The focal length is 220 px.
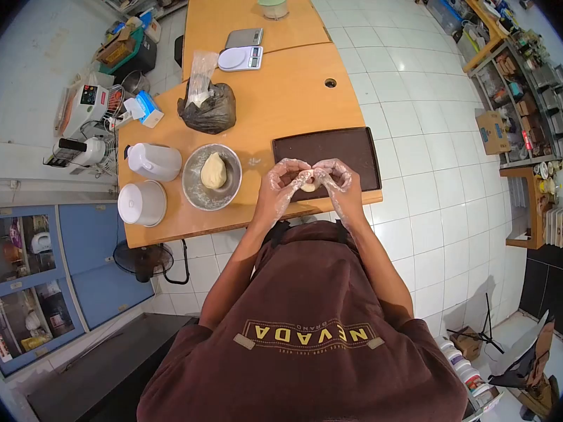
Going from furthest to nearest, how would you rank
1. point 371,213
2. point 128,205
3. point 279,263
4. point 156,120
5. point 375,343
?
1. point 371,213
2. point 156,120
3. point 128,205
4. point 279,263
5. point 375,343

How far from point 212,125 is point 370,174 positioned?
61.6cm

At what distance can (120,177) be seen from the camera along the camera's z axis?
90.6 centimetres

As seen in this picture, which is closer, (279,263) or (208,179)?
(279,263)

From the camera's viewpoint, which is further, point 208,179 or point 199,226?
point 199,226

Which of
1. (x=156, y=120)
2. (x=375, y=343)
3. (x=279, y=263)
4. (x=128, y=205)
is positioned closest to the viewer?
(x=375, y=343)

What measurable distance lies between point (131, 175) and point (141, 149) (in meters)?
0.302

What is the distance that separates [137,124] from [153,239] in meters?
0.582

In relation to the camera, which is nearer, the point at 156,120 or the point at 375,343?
the point at 375,343

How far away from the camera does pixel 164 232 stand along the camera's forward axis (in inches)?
34.37

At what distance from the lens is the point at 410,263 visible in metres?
1.397

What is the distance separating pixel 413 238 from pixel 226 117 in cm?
144.5

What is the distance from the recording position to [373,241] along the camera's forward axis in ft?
1.239

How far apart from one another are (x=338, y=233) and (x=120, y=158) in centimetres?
108.6

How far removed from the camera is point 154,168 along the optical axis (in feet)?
2.138

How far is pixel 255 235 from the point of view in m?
0.396

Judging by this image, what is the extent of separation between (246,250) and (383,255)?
0.860 ft

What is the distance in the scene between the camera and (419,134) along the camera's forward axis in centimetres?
133.1

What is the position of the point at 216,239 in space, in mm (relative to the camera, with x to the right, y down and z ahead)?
(-494, 215, 1592)

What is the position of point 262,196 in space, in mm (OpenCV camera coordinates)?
(-35, -27, 398)

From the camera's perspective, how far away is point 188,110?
691 millimetres

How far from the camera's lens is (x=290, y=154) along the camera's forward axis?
0.777 meters

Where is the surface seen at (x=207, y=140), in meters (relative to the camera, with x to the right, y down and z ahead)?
(-0.303, -0.294, 0.824)
